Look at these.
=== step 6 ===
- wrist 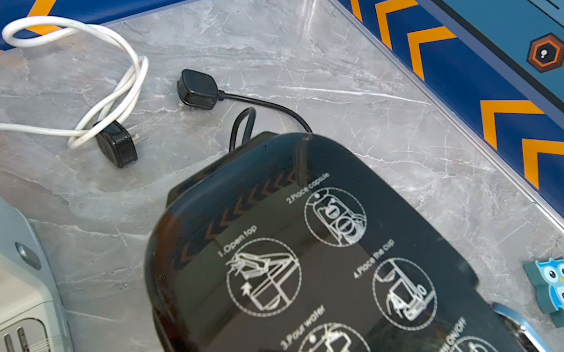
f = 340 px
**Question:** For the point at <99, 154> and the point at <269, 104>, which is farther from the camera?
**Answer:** The point at <269, 104>.

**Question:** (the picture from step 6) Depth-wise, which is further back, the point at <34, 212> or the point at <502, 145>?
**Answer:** The point at <502, 145>.

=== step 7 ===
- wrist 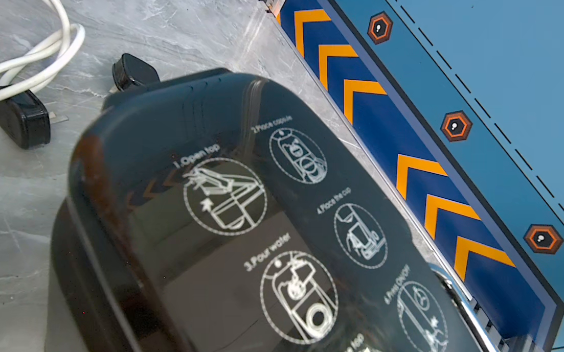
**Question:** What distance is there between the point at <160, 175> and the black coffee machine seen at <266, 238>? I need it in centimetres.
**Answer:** About 3.5 centimeters.

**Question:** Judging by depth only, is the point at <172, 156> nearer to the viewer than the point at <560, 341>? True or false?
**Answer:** True.

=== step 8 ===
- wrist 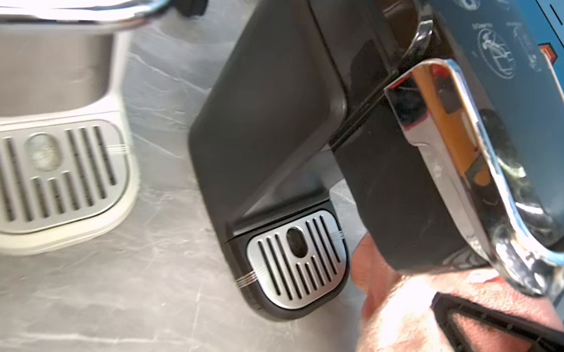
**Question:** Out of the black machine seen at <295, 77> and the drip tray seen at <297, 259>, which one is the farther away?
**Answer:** The drip tray.

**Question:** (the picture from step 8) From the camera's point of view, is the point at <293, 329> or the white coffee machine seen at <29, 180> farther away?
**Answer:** The point at <293, 329>.

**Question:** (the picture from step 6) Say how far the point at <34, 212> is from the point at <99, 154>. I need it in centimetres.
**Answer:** About 8.3 centimeters.

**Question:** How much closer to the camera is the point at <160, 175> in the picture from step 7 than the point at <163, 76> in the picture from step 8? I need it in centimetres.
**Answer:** 24.6 centimeters.

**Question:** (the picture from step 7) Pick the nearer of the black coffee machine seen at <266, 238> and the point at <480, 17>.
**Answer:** The black coffee machine seen at <266, 238>.

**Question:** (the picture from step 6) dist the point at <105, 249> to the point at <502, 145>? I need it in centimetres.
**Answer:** About 57.8 centimeters.

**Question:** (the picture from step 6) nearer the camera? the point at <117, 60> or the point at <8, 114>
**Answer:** The point at <8, 114>.

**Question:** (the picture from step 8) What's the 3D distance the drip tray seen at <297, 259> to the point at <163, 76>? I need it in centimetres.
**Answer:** About 21.1 centimeters.

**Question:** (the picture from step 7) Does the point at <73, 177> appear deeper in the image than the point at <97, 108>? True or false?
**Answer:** False.

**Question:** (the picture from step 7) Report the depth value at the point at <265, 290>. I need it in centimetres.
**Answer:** About 9.2 centimeters.

